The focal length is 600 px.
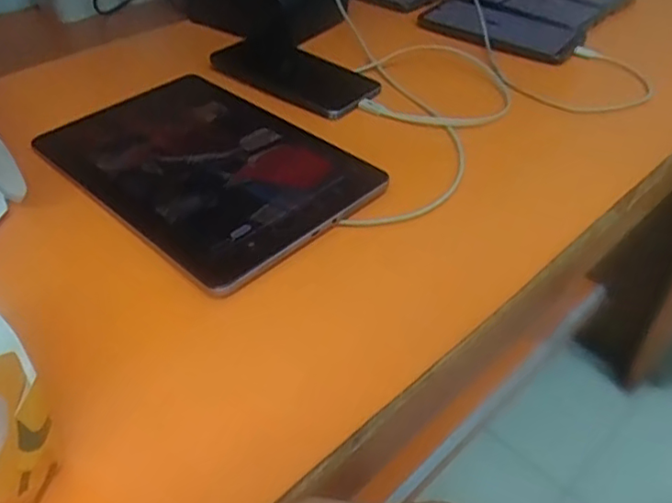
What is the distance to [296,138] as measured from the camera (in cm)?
48.5

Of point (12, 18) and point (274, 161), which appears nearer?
point (274, 161)

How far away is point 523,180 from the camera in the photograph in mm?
613

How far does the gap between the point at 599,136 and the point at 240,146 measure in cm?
32.8

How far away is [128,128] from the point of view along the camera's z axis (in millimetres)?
501

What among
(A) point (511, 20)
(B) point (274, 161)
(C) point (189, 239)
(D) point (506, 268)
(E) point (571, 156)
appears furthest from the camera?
(D) point (506, 268)

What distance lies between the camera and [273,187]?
43.6 cm

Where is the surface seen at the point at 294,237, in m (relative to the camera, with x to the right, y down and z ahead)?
(-0.028, -0.009, 0.402)

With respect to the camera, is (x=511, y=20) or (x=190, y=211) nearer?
(x=190, y=211)

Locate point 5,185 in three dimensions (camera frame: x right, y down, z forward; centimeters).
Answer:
(-24.2, -4.8, 44.4)

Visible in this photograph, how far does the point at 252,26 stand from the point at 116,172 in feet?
0.85

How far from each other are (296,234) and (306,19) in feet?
0.97

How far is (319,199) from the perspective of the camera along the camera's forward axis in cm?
42.6

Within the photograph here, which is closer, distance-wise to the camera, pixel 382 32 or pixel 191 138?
pixel 191 138

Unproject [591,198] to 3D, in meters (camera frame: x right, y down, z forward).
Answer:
(0.277, -0.057, 0.654)

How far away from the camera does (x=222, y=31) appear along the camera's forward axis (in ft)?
2.17

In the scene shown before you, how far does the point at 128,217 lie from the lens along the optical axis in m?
0.42

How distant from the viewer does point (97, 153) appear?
47.0cm

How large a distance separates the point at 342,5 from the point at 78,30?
322 millimetres

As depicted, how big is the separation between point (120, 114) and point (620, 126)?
0.44 meters

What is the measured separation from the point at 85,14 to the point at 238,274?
47.7 centimetres

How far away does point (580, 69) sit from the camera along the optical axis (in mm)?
612

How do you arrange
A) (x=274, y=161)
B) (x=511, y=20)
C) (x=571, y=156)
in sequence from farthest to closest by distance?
(x=511, y=20)
(x=571, y=156)
(x=274, y=161)
